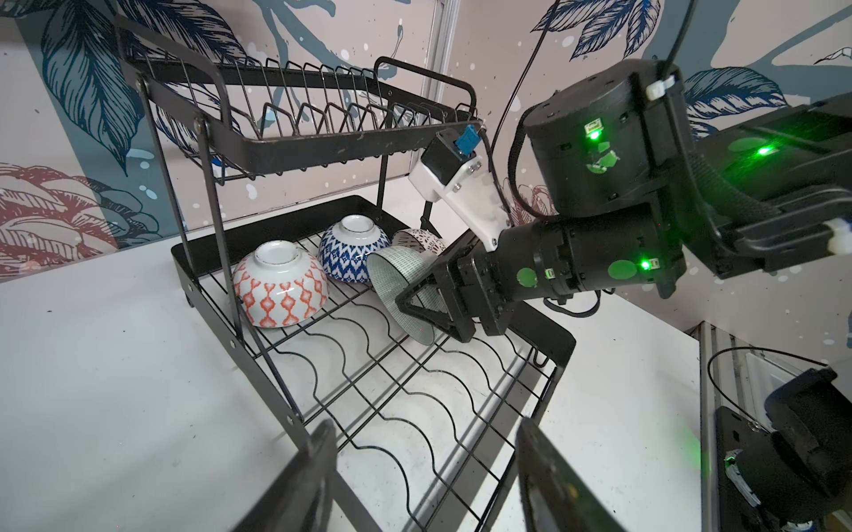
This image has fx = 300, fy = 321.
5.8 in forward along the gripper axis — would that still leave it short of the blue-patterned bowl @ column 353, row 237? Reply YES or NO. YES
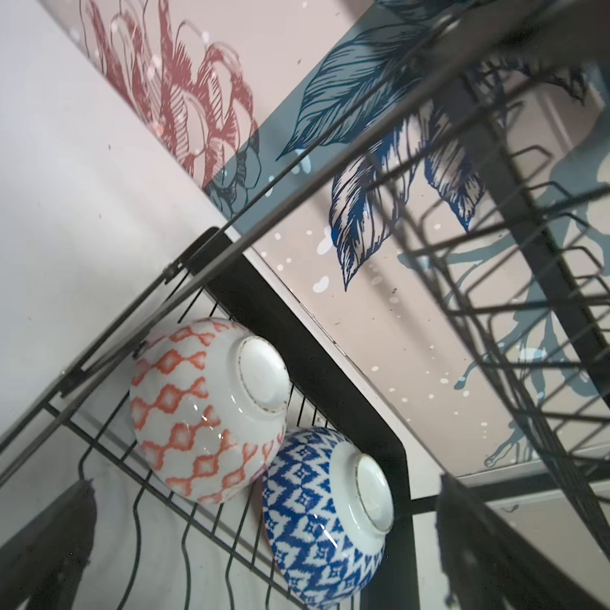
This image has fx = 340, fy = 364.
2 in forward along the gripper axis — would that still leave it short of the blue-patterned bowl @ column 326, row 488? Reply YES or NO. YES
